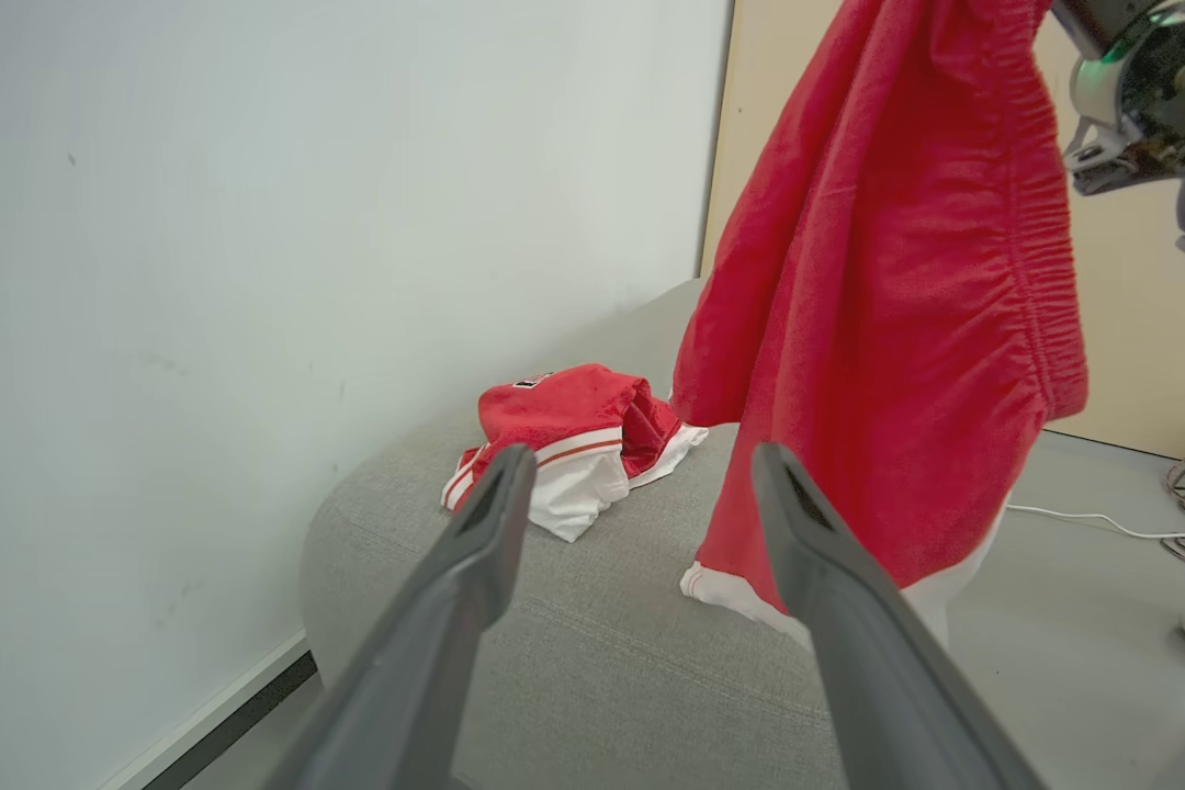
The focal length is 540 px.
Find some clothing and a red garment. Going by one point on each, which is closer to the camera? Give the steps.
Clothing: at (608, 437), depth ≈ 41.4 cm
Red garment: at (886, 343), depth ≈ 20.3 cm
Compare the depths: 20.3 < 41.4
Closer to the camera: red garment
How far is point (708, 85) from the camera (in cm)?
140.3
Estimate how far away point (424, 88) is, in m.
0.616
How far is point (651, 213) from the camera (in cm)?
127.1
